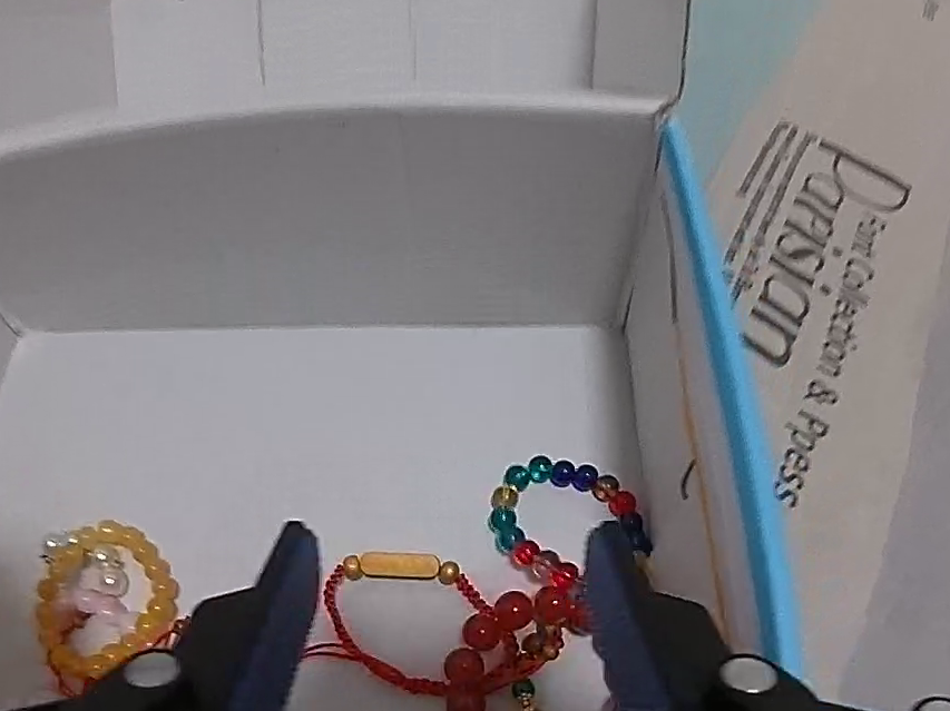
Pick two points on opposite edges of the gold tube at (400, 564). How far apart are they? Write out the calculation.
Physical size ≈ 3.0 cm
Endpoints: (358, 563), (440, 566)
Size in the image = sqrt((440 - 358)^2 + (566 - 563)^2) = 82 px
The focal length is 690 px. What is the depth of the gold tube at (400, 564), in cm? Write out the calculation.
Depth = focal length * physical size / size in the image = 690 * 3.0 / 82 = 25.2 cm
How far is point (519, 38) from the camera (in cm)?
41.6
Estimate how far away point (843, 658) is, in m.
0.219
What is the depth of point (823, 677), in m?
0.216
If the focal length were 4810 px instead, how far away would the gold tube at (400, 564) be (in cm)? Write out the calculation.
Depth = focal length * physical size / size in the image = 4810 * 3.0 / 82 = 176.0 cm
